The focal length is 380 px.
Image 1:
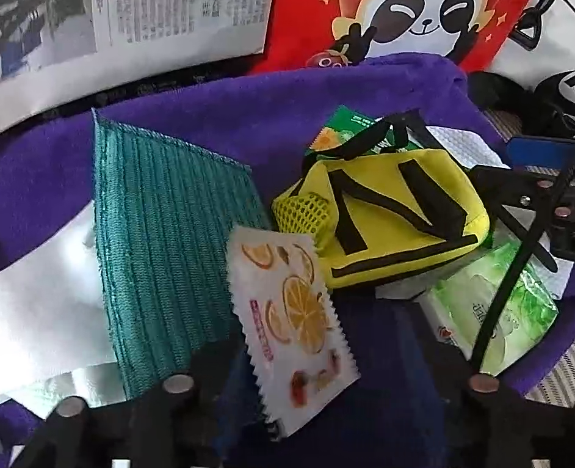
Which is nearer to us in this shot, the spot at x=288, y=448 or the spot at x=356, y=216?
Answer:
the spot at x=288, y=448
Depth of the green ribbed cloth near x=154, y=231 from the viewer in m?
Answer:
approx. 0.117 meters
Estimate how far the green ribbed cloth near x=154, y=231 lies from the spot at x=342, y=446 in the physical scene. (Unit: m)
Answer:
approx. 0.115 meters
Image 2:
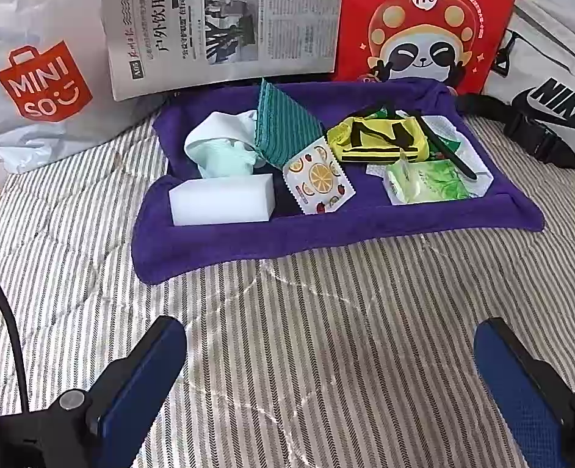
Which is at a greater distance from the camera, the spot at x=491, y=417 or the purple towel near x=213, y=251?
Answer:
the purple towel near x=213, y=251
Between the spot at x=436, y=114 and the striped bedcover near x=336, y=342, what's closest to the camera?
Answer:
the striped bedcover near x=336, y=342
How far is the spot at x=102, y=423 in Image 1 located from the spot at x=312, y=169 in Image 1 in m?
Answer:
approx. 0.149 meters
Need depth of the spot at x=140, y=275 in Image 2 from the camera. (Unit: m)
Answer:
approx. 0.298 meters
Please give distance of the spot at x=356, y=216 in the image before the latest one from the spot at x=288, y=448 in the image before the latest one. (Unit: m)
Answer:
approx. 0.111 meters
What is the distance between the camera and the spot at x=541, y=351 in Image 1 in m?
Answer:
approx. 0.148 meters
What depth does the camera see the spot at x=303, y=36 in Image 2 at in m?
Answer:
approx. 0.388 meters
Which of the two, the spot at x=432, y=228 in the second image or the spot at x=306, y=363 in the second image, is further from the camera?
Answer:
the spot at x=432, y=228 in the second image
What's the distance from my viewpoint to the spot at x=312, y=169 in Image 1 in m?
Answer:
approx. 0.187 meters
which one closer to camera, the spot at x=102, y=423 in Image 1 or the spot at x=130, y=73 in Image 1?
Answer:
the spot at x=102, y=423 in Image 1
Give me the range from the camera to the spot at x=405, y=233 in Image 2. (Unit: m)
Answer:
approx. 0.333 meters
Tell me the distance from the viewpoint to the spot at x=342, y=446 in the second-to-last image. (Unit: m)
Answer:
approx. 0.141 meters
